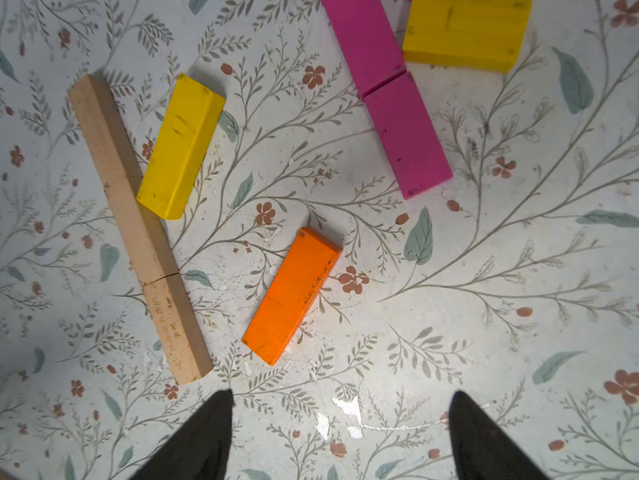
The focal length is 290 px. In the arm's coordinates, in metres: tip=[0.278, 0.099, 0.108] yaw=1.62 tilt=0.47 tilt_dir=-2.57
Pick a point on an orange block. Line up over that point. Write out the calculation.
Orange block: at (314, 254)
Where the gripper would land: (381, 317)
Gap right in the image ≈ -0.041 m
Gap up in the image ≈ 0.040 m
Image right, in the arm's axes = (cos(yaw), sin(yaw)) = (cos(1.62), sin(1.62)) = (-0.049, 0.999)
Image up, in the arm's axes = (-sin(yaw), cos(yaw)) = (-0.999, -0.049)
Move = gap right × image right + gap up × image up = -0.041 × (-0.049, 0.999) + 0.040 × (-0.999, -0.049) = (-0.038, -0.043) m
Goal = tip + move = (0.278, 0.099) + (-0.038, -0.043) = (0.240, 0.056) m
Length of the move = √((-0.038)² + (-0.043)²) = 0.057 m
Lined up before moving (within 0.02 m)? 0.057 ≥ 0.02, so no
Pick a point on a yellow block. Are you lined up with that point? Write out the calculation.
Yellow block: at (195, 106)
Where the gripper would land: (381, 317)
Gap right in the image ≈ -0.124 m
Gap up in the image ≈ 0.131 m
Image right, in the arm's axes = (cos(yaw), sin(yaw)) = (cos(1.62), sin(1.62)) = (-0.049, 0.999)
Image up, in the arm's axes = (-sin(yaw), cos(yaw)) = (-0.999, -0.049)
Move = gap right × image right + gap up × image up = -0.124 × (-0.049, 0.999) + 0.131 × (-0.999, -0.049) = (-0.125, -0.130) m
Goal = tip + move = (0.278, 0.099) + (-0.125, -0.130) = (0.153, -0.031) m
Length of the move = √((-0.125)² + (-0.130)²) = 0.180 m
Lined up (within 0.02 m)? 0.180 ≥ 0.02, so no
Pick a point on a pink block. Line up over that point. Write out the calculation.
Pink block: at (399, 113)
Where the gripper would land: (381, 317)
Gap right in the image ≈ 0.012 m
Gap up in the image ≈ 0.116 m
Image right, in the arm's axes = (cos(yaw), sin(yaw)) = (cos(1.62), sin(1.62)) = (-0.049, 0.999)
Image up, in the arm's axes = (-sin(yaw), cos(yaw)) = (-0.999, -0.049)
Move = gap right × image right + gap up × image up = 0.012 × (-0.049, 0.999) + 0.116 × (-0.999, -0.049) = (-0.116, 0.006) m
Goal = tip + move = (0.278, 0.099) + (-0.116, 0.006) = (0.162, 0.105) m
Length of the move = √((-0.116)² + 0.006²) = 0.116 m
Lined up before moving (within 0.02 m)? 0.116 ≥ 0.02, so no
